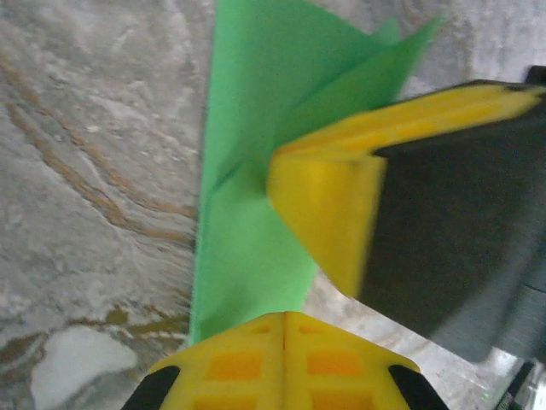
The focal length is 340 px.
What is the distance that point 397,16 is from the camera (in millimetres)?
126

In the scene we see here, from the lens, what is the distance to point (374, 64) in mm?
123

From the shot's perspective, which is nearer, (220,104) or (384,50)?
(220,104)

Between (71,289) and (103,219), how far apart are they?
1.7 centimetres

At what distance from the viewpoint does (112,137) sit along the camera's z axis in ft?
0.237

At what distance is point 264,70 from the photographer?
0.093 m

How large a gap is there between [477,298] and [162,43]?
0.087m

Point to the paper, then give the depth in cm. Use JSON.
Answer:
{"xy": [247, 231], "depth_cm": 10.0}

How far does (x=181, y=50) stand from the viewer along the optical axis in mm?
78

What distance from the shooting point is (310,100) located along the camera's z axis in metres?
0.106

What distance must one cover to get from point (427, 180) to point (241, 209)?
52mm

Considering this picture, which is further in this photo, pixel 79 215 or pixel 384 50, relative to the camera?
pixel 384 50

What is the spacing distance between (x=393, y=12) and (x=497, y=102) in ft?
0.238

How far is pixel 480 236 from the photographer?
0.206 feet

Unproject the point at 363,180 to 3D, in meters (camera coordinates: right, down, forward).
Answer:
(0.017, -0.005, 0.068)

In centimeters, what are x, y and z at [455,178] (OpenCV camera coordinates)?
(3.3, -0.5, 6.1)

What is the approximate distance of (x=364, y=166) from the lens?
6.6 cm

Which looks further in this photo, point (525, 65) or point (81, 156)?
point (525, 65)
